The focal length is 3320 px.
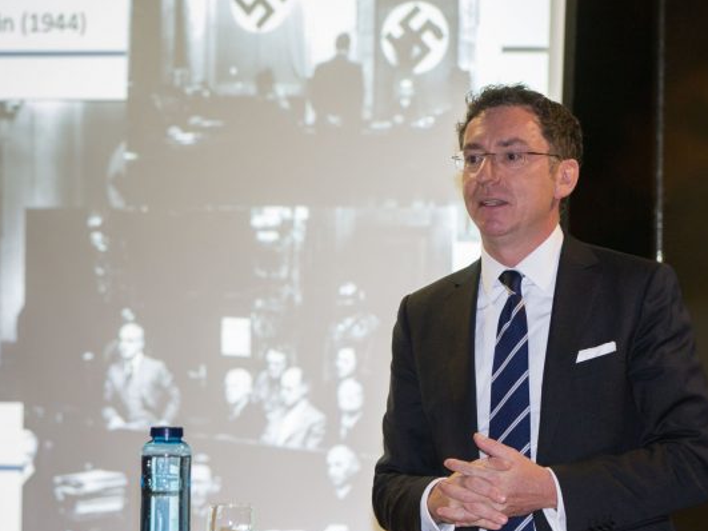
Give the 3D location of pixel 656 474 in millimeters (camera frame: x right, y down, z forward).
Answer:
(559, 386, 6144)

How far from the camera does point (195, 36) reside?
994cm

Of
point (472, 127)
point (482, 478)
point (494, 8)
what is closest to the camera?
point (482, 478)

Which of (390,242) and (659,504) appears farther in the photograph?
(390,242)

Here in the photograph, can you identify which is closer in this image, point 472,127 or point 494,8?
point 472,127

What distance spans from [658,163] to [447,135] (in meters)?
0.74

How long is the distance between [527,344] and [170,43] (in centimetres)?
335

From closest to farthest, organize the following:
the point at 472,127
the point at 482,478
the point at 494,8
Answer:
the point at 482,478 → the point at 472,127 → the point at 494,8

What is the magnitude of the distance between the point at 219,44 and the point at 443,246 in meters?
0.91

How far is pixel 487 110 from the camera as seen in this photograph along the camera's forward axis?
716 cm

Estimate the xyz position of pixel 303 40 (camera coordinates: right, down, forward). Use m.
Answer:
(-0.15, -0.67, 9.85)

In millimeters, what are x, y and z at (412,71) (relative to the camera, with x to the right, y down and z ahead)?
(172, -570, 9779)

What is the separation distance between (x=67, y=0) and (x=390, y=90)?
1.03 meters

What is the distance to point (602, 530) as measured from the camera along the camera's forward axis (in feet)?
19.5

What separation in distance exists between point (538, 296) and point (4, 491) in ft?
10.8

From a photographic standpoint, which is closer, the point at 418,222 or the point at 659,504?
the point at 659,504

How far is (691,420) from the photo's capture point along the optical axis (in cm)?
643

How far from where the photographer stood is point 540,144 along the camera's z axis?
7051mm

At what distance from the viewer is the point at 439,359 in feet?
23.1

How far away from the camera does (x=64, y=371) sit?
9929 millimetres

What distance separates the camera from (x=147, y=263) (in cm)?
993

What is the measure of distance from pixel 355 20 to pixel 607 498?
4.06 metres

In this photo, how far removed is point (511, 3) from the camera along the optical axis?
9.68m
